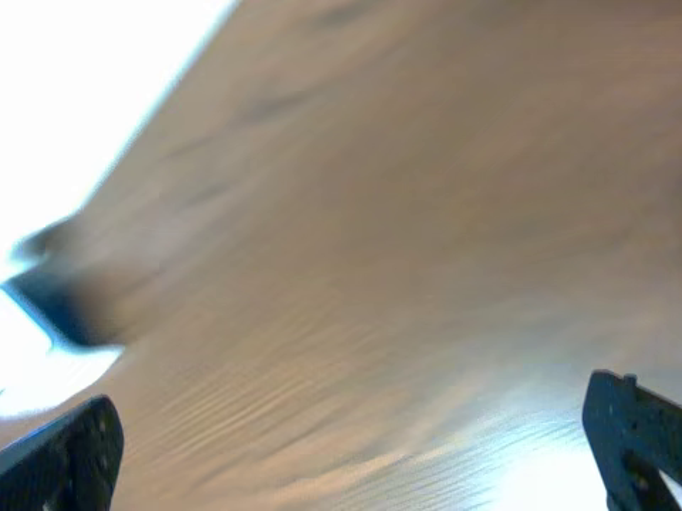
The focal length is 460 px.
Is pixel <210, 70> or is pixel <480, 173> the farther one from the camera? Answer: Pixel <210, 70>.
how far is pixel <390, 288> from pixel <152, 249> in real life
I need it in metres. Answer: About 0.244 m.
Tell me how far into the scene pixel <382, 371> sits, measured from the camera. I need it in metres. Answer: About 0.319 m.
